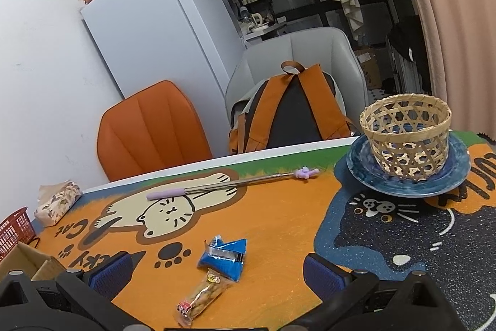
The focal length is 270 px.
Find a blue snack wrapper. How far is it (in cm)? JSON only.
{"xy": [225, 258], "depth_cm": 27.0}
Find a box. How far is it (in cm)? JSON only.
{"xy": [365, 55], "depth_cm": 207.9}
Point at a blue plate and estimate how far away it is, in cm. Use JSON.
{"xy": [361, 162], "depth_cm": 28.9}
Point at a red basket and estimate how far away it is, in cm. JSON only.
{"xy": [15, 229], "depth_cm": 58.1}
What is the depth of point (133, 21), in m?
0.955
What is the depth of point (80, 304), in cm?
6.5
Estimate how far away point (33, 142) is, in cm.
83.8
